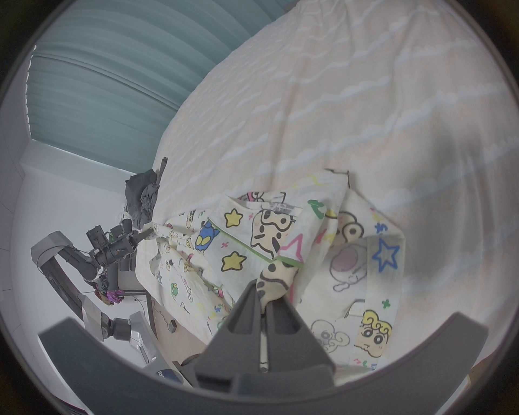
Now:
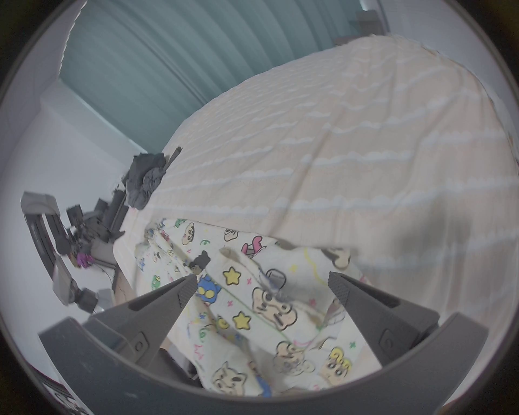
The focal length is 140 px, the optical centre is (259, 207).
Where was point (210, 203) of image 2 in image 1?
[201, 196]
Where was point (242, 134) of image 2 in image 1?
[216, 121]
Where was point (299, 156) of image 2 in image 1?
[273, 118]
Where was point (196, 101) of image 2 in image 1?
[170, 110]
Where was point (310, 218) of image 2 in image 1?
[299, 173]
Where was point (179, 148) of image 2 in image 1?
[165, 159]
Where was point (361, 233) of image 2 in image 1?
[361, 172]
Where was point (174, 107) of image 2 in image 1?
[150, 123]
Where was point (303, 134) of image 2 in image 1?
[272, 97]
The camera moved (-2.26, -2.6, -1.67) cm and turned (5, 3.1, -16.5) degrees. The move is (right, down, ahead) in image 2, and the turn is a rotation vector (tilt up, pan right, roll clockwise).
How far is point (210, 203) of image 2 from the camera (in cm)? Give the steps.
Match in image 1: (201, 196)
Lens distortion: small
Corrected for the turn = (201, 196) rotated by (-5, -3.1, 16.5) degrees = (196, 191)
Disparity in x = 196 - 210 = -14 px
Pixels from centre = 196 - 259 = -63 px
Depth = (focal length * move right - pixels from centre * move ahead) / disparity = (140 * (-2.26) - (-63) * (-1.67)) / (-14) = (-316.4 - 105.21) / (-14) = -421.61 / (-14) = 30.1 cm
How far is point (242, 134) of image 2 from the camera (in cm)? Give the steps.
Match in image 1: (216, 121)
Lens distortion: too large to triangulate
Depth by eye ≈ 39.1 cm
